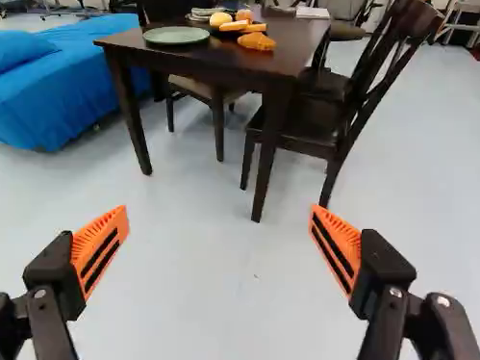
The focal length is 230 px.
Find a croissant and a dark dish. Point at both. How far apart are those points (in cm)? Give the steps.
Croissant: at (257, 40), depth ~ 76.0 cm
Dark dish: at (225, 35), depth ~ 92.0 cm
Offset in the image plane ~ 14.8 cm
Depth offset = 92.0 - 76.0 = 16.0 cm
Straight-line distance = sqrt(offset in the image plane**2 + depth offset**2) = sqrt(14.8**2 + 16.0**2) = 21.8 cm
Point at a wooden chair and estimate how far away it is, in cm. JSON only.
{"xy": [310, 131], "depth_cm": 97.5}
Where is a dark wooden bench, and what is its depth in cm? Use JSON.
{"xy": [197, 61], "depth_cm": 70.6}
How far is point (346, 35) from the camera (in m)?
2.015
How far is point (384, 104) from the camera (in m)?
2.015
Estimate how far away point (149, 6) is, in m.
1.086
